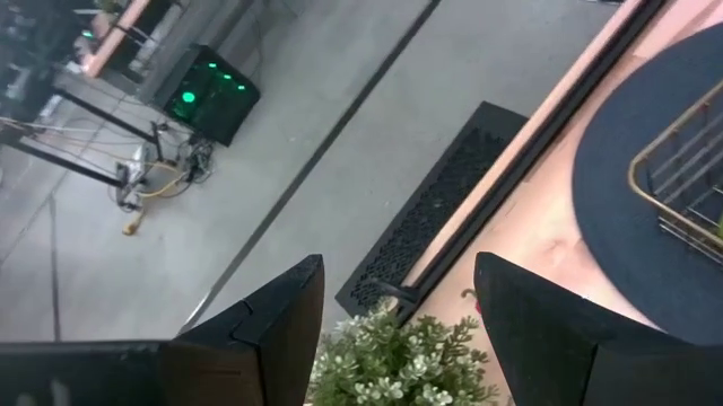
<question>Please determine how far apart the spot at (232, 19) and the leafy plant at pixel (394, 354) are. Tell me briefly.</question>
<answer>Close to 2.96 m.</answer>
<question>I want to know how far the leafy plant at pixel (394, 354) is from the camera. Tell me briefly.</question>
<answer>I'd say 0.31 m.</answer>
<question>Give the depth of the spot at (90, 73) relative to the camera. Tell me briefly.</question>
<answer>2.26 m.</answer>
<question>What distance is the spot at (644, 184) from the camera at? Tell me briefly.</question>
<answer>I'd say 0.39 m.</answer>
<question>depth from camera for the spot at (574, 201)
Tell me briefly.</question>
<answer>0.42 m or so.</answer>
